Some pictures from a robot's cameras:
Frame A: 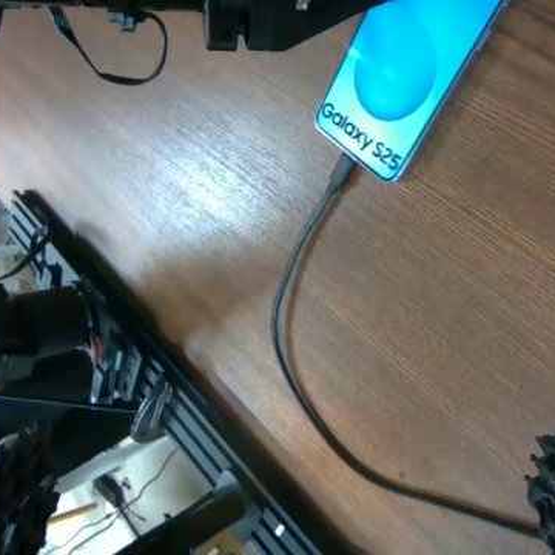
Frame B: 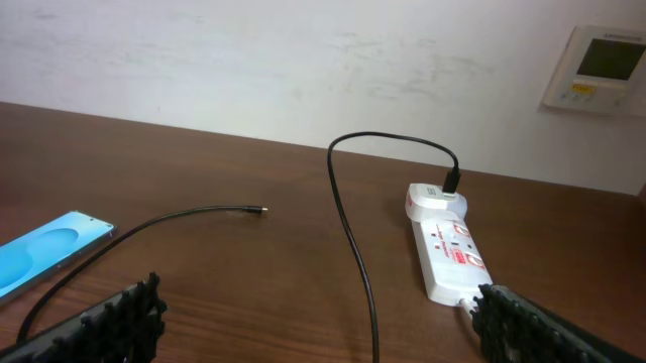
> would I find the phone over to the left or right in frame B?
Left.
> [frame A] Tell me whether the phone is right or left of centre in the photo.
Right.
